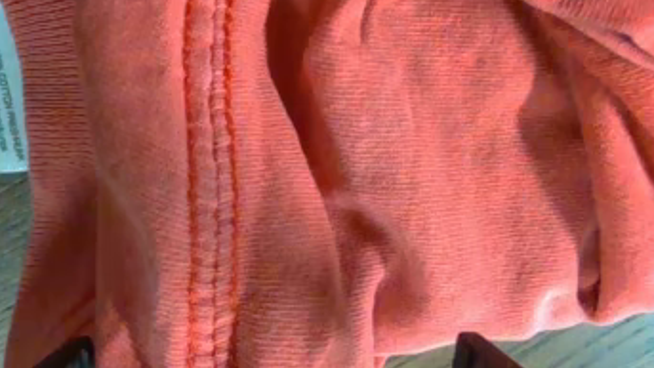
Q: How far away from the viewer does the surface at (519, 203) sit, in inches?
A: ~4.6in.
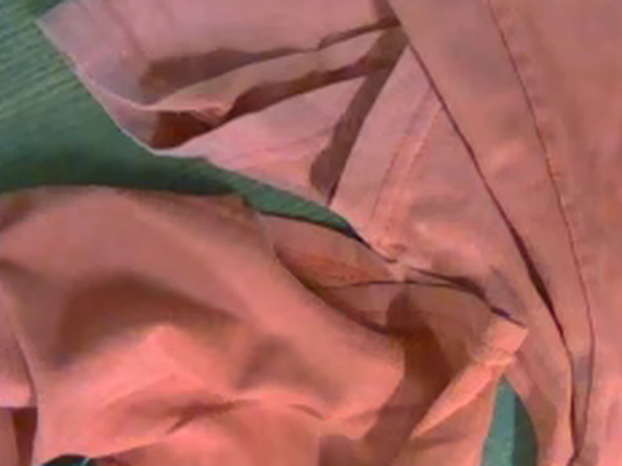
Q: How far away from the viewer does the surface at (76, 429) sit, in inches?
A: ~10.7in.
